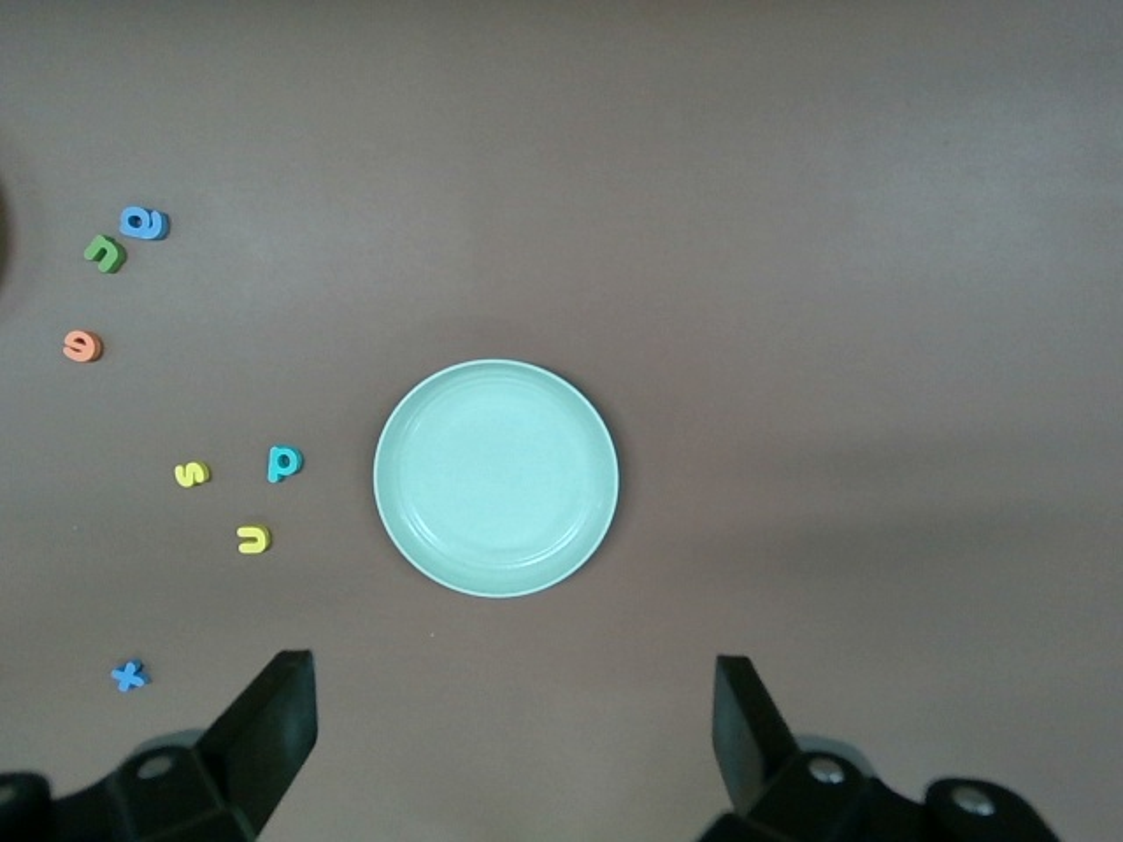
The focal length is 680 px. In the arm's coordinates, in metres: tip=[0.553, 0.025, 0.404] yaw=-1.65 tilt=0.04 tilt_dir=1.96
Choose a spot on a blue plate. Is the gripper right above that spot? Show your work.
Blue plate: pixel (497, 474)
Spot straight below the gripper: (563, 432)
Gap right in the image ≈ -0.056 m
Gap up in the image ≈ -0.036 m
Image right, in the arm's axes = (cos(yaw), sin(yaw)) = (cos(-1.65), sin(-1.65)) = (-0.079, -0.997)
Image up, in the arm's axes = (-sin(yaw), cos(yaw)) = (0.997, -0.079)
Move = gap right * image right + gap up * image up = -0.056 * (-0.079, -0.997) + (-0.036) * (0.997, -0.079) = (-0.031, 0.059) m
Target = tip + move = (0.553, 0.025) + (-0.031, 0.059) = (0.522, 0.084) m
Distance to move = sqrt((-0.031)^2 + 0.059^2) = 0.067 m
Lined up (within 0.02 m)? 0.067 >= 0.02, so no
